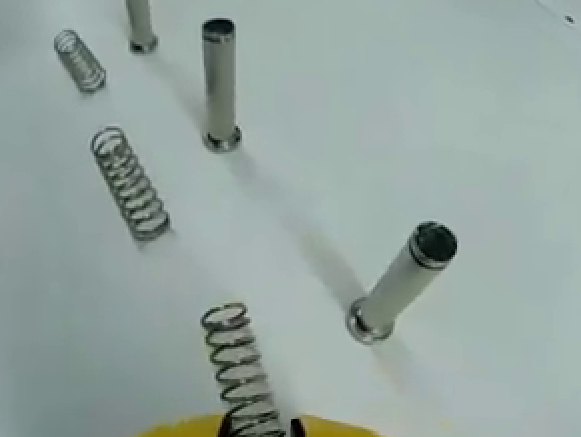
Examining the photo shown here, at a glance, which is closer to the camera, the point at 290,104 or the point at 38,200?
the point at 38,200

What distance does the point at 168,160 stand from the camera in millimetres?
174

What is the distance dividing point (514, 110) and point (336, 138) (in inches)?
4.80

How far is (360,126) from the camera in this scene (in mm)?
196

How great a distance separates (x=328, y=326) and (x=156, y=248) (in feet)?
0.223

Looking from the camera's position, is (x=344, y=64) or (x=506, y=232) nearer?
(x=506, y=232)

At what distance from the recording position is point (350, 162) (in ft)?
0.599

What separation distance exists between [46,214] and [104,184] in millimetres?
28

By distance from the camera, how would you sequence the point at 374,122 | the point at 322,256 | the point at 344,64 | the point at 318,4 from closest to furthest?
the point at 322,256 < the point at 374,122 < the point at 344,64 < the point at 318,4

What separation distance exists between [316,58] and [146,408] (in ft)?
0.629

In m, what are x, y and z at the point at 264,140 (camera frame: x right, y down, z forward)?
(-0.011, -0.034, 0.185)

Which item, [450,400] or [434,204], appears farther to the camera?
[434,204]

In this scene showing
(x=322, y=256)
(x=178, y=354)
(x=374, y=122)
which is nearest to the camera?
(x=178, y=354)

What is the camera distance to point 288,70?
0.216m

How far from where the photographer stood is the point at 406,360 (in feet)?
0.448

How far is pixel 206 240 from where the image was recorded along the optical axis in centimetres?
15.4

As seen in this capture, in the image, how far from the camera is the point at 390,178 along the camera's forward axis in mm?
181

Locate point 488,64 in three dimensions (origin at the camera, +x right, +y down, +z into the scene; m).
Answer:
(0.133, -0.102, 0.248)

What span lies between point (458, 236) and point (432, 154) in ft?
0.146

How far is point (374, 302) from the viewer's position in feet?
0.422

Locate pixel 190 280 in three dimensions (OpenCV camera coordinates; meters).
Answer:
(-0.035, 0.022, 0.145)

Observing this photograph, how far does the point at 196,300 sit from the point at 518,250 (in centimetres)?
13.6

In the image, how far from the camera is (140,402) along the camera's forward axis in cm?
11.9
